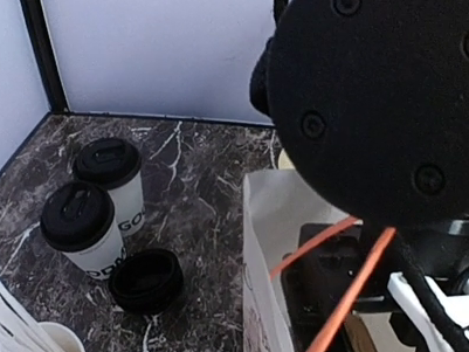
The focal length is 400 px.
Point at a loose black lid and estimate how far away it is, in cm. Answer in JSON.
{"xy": [147, 280], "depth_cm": 46.9}
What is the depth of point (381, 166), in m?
0.076
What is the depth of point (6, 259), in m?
0.509
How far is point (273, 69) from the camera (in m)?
0.083
